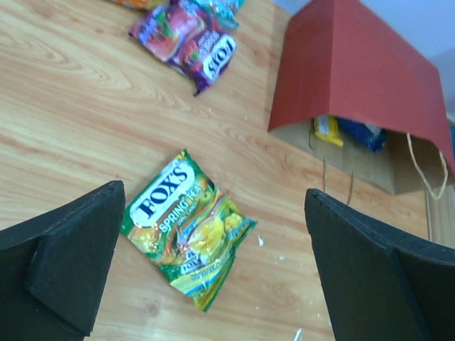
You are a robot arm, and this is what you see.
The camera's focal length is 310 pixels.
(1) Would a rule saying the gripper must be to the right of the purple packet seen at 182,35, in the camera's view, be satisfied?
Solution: yes
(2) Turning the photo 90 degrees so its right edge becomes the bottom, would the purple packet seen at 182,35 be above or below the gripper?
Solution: above
